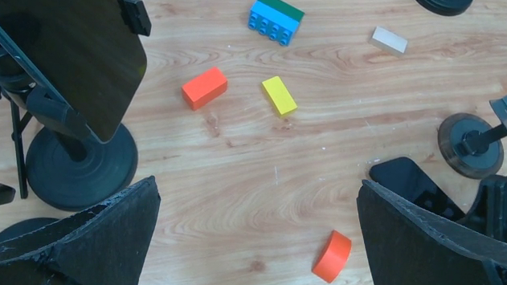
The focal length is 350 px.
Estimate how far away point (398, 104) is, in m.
0.472
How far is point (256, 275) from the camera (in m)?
0.368
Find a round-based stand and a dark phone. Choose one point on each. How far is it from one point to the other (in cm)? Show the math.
Round-based stand: pixel (73, 185), depth ≈ 35.4 cm
Dark phone: pixel (398, 173), depth ≈ 40.9 cm
Offset across the image ≈ 35.4 cm
Depth offset = 40.9 - 35.4 = 5.5 cm
Distance = √(offset across the image² + depth offset²) = √(35.4² + 5.5²) = 35.8 cm
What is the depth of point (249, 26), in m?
0.474
